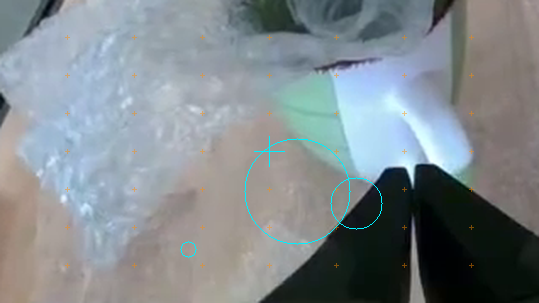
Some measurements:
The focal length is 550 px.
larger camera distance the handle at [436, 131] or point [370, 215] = the handle at [436, 131]
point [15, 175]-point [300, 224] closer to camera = point [300, 224]
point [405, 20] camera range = 16 centimetres
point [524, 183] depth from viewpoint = 23 centimetres
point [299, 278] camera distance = 6 centimetres
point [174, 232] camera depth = 27 centimetres
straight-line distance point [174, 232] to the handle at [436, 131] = 15 centimetres
